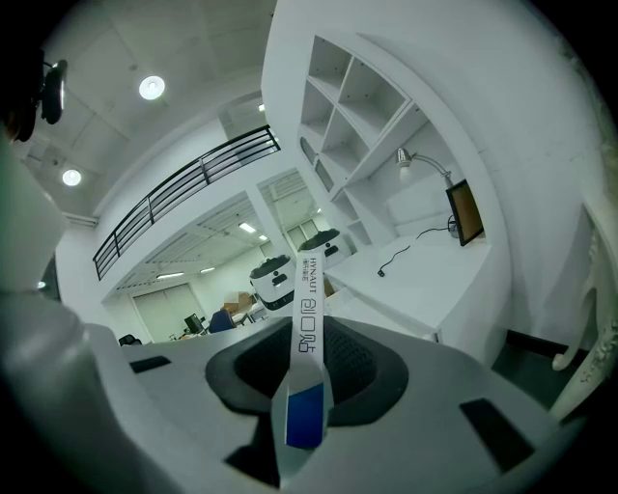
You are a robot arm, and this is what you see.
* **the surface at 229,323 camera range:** 1.5 m
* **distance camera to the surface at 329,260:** 1.6 m
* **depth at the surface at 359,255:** 1.1 m
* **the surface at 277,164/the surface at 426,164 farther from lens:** The surface at 277,164
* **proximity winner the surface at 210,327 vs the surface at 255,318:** The surface at 210,327
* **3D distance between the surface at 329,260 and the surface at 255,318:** 1.7 m
